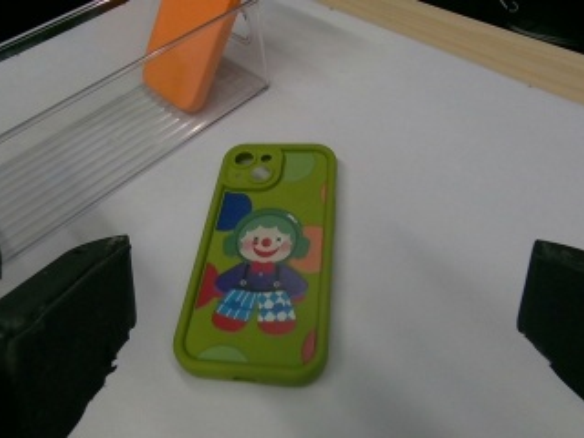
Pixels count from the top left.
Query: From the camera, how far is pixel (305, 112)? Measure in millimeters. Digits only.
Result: 303
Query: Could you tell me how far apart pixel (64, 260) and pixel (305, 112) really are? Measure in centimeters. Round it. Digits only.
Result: 25
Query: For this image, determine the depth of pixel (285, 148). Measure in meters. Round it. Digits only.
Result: 0.27
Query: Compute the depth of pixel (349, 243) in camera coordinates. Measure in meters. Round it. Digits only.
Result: 0.23
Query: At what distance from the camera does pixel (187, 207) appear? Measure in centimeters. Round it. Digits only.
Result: 26
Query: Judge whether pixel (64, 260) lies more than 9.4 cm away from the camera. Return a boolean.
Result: False
